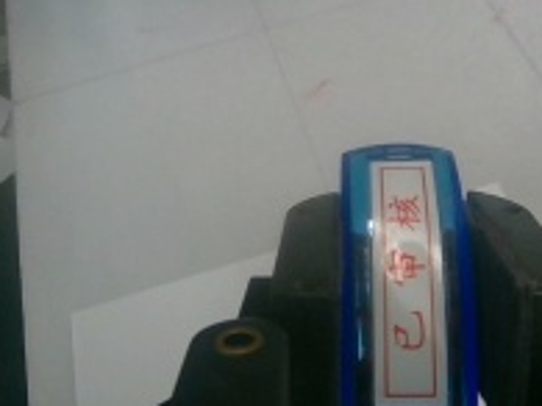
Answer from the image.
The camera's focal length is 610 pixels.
**Checking: how far is the stamp at (x=407, y=301) from the spot at pixel (x=193, y=318) (m)? Use a full sentence.**
The direct distance between the stamp at (x=407, y=301) and the spot at pixel (x=193, y=318) works out to 0.122 m.

**For this image, determine the depth of the stamp at (x=407, y=301). Give it in m. Use a full sentence.**
The distance from the camera to the stamp at (x=407, y=301) is 0.084 m.

**What's the straight distance from the spot at pixel (x=81, y=346) over to the spot at pixel (x=40, y=404) (m)? Use a full sentence.**
The distance of the spot at pixel (x=81, y=346) from the spot at pixel (x=40, y=404) is about 0.020 m.

**Distance of the spot at pixel (x=6, y=307) relative to the spot at pixel (x=159, y=246) (m)? Use a full sentence.**
distance from the spot at pixel (x=159, y=246) to the spot at pixel (x=6, y=307) is roughly 0.057 m

**For this image, determine the depth of the spot at pixel (x=40, y=404). Give it in m. Use a full sentence.**
The camera sees the spot at pixel (x=40, y=404) at a depth of 0.191 m.

**Pick the farther one: the spot at pixel (x=115, y=95) or the spot at pixel (x=159, y=246). Use a full sentence.**
Of the pair the spot at pixel (x=115, y=95) and the spot at pixel (x=159, y=246), the one farther out is the spot at pixel (x=115, y=95).

